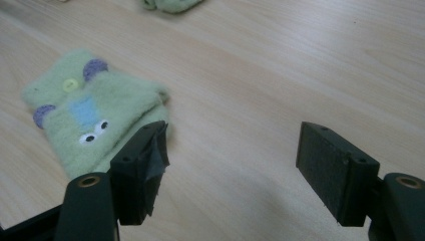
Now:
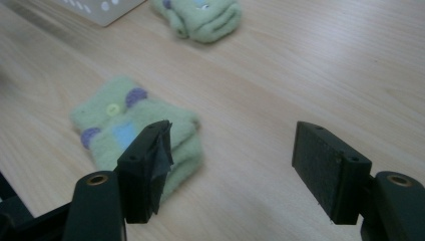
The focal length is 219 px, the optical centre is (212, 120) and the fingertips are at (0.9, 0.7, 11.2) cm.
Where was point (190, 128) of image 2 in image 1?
[154, 97]
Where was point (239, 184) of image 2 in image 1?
[211, 155]
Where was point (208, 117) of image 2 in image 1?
[178, 88]
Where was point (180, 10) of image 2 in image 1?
out of view
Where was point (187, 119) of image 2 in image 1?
[152, 90]
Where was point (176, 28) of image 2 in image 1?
out of view
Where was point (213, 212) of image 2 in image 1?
[184, 187]
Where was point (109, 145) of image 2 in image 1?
[65, 121]
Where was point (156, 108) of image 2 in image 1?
[118, 80]
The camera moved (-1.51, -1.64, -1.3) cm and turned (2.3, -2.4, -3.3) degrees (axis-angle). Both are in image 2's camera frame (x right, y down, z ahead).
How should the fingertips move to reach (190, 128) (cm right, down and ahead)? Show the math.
In image 1: (154, 97)
Lens distortion: small
Without the rotation = (154, 97) rotated by (-2.3, 2.4, 3.3) degrees = (165, 103)
Shift in x = 165 - 190 = -25 px
Pixels from centre = 165 - 212 = -47 px
Depth = (focal length · move right - pixels from centre · move ahead) / shift = (219 · (-1.51) - (-47) · (-1.3)) / (-25) = (-330.69 - 61.1) / (-25) = -391.79 / (-25) = 15.7 cm
Right of the camera = (x - centre x) · depth / focal length = (190 - 212) · 15.7 / 219 = -1.6 cm
Down from the camera = (y - centre y) · depth / focal length = (128 - 120) · 15.7 / 219 = 0.6 cm
From the fingertips = (right, down, depth) - fingertips = (-1.6, 0.6, 15.7) - (0.9, 0.7, 11.2) = (-2.5, -0.1, 4.5) cm
Between the fingers? no
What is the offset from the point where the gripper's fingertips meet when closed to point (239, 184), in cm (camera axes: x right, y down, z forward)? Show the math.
In image 1: (211, 155)
Lens distortion: small
Without the rotation = (211, 155) rotated by (-2.3, 2.4, 3.3) degrees = (218, 164)
Shift in x = 218 - 239 = -21 px
Pixels from centre = 218 - 212 = 6 px
Depth = (focal length · move right - pixels from centre · move ahead) / shift = (219 · (-1.51) - 6 · (-1.3)) / (-21) = (-330.69 - (-7.8)) / (-21) = -322.89 / (-21) = 15.4 cm
Right of the camera = (x - centre x) · depth / focal length = (239 - 212) · 15.4 / 219 = 1.9 cm
Down from the camera = (y - centre y) · depth / focal length = (184 - 120) · 15.4 / 219 = 4.5 cm
From the fingertips = (right, down, depth) - fingertips = (1.9, 4.5, 15.4) - (0.9, 0.7, 11.2) = (1.0, 3.8, 4.2) cm
Between the fingers? no
